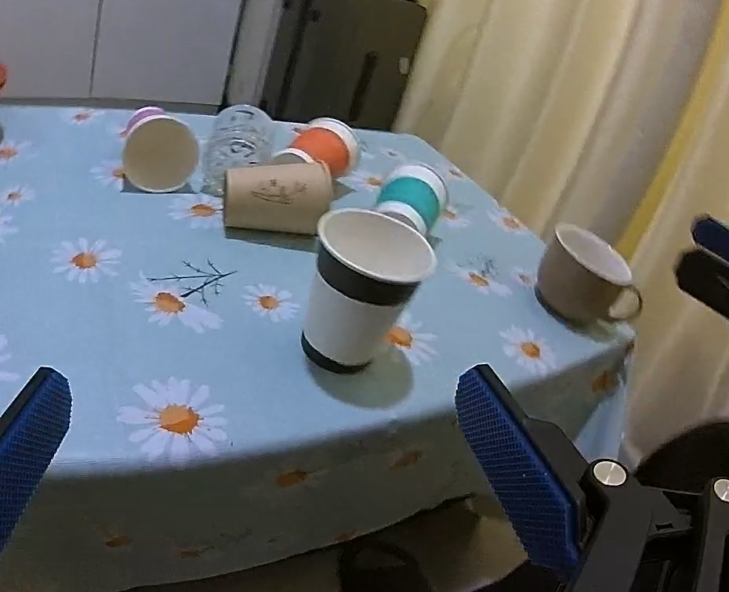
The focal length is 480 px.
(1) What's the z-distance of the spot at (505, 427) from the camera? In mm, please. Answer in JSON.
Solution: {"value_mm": 97}
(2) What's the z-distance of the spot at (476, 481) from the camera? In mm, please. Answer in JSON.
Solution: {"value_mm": 539}
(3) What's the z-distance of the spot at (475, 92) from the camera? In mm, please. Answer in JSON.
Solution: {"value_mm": 1256}
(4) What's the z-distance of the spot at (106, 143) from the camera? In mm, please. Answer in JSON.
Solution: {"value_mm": 464}
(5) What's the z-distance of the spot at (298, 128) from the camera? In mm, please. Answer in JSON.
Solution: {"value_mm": 669}
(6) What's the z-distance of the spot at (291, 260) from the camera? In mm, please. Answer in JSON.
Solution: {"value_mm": 412}
